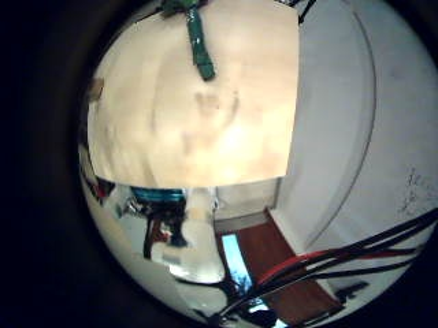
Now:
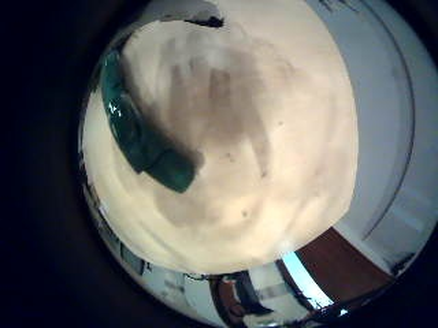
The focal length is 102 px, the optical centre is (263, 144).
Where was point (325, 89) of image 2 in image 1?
[274, 78]
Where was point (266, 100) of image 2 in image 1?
[247, 71]
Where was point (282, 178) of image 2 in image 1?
[241, 100]
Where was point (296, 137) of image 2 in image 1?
[252, 87]
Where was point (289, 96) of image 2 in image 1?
[256, 73]
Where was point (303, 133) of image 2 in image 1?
[256, 88]
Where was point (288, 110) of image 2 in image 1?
[253, 77]
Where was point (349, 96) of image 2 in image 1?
[291, 88]
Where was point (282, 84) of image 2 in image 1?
[255, 68]
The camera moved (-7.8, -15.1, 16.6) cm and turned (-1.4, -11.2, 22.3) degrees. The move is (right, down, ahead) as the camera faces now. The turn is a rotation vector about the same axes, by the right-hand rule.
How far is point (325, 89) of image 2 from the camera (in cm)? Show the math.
Match in image 1: (274, 78)
Lens distortion: too large to triangulate
Estimated depth ≈ 11.7 cm
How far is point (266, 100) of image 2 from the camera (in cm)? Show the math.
Match in image 1: (247, 71)
Lens distortion: too large to triangulate
Estimated depth ≈ 9.7 cm
